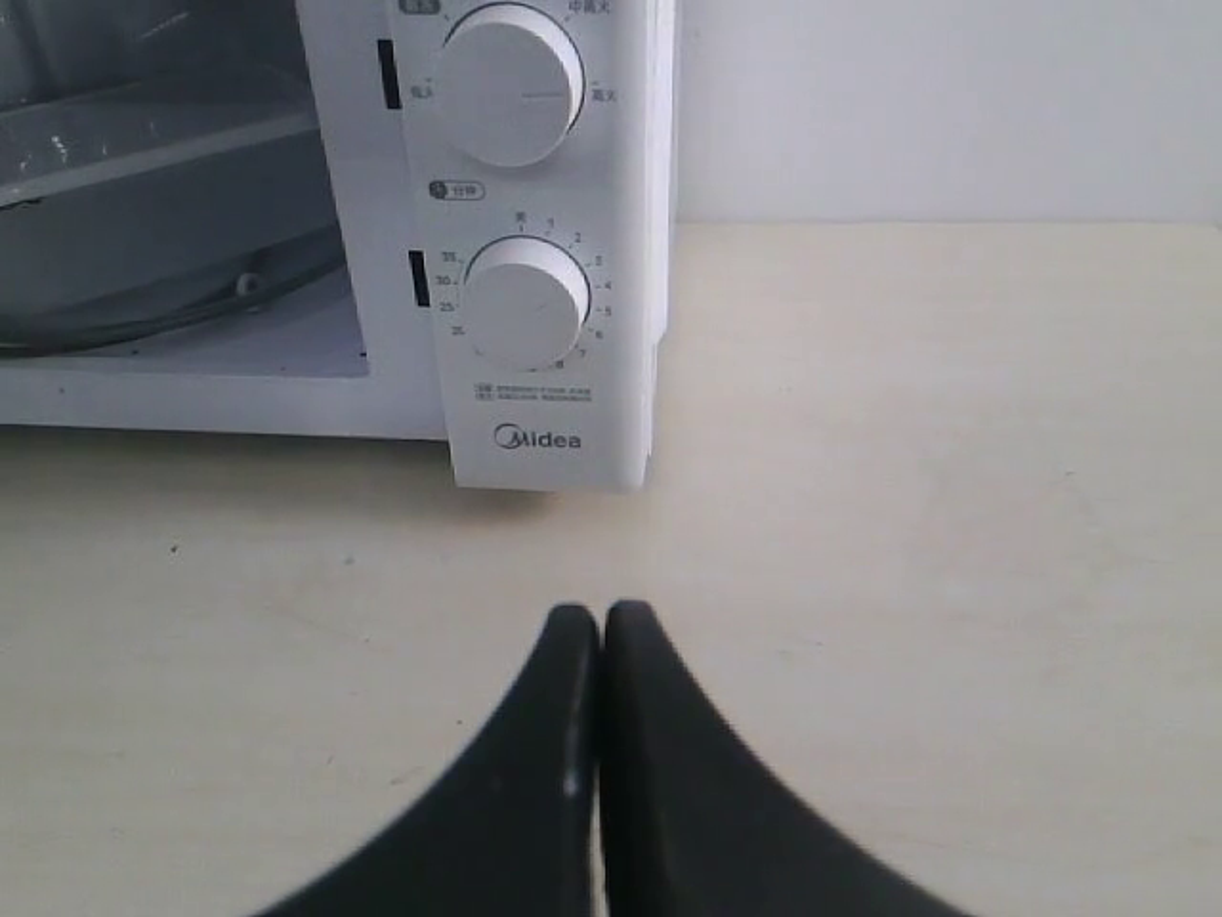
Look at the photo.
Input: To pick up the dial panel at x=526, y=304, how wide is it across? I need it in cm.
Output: About 4.4 centimetres
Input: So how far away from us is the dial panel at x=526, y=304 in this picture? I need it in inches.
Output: About 12.8 inches
